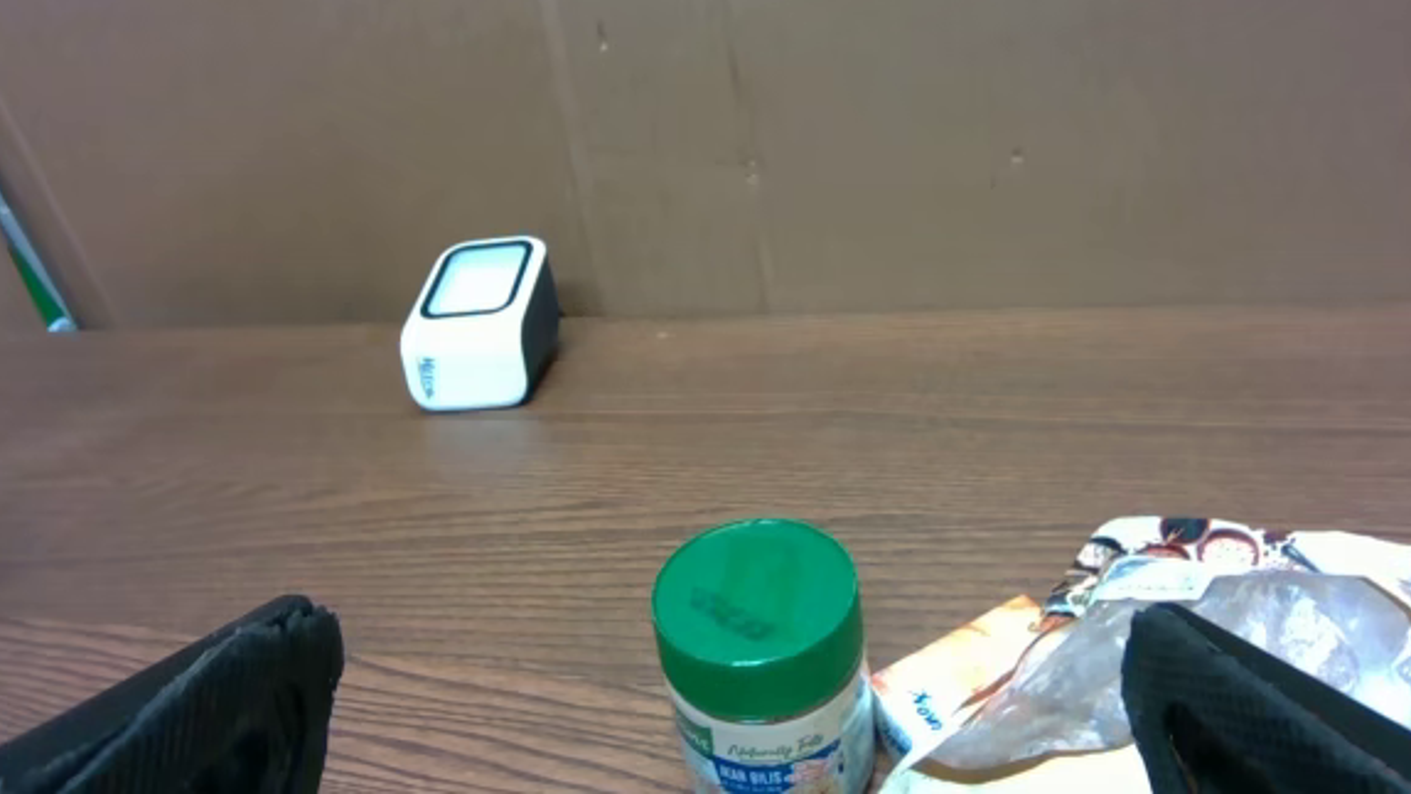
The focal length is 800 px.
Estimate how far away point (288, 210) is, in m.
0.746
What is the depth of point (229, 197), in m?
0.758
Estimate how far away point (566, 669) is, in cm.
33.9
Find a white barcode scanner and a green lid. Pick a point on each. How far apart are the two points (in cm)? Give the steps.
White barcode scanner: pixel (478, 338), depth ≈ 54.9 cm
Green lid: pixel (758, 613), depth ≈ 24.1 cm
Gap across the image ≈ 20.8 cm
Depth gap = 54.9 − 24.1 = 30.8 cm
Straight-line distance = √(gap across the image² + depth gap²) = √(20.8² + 30.8²) = 37.2 cm
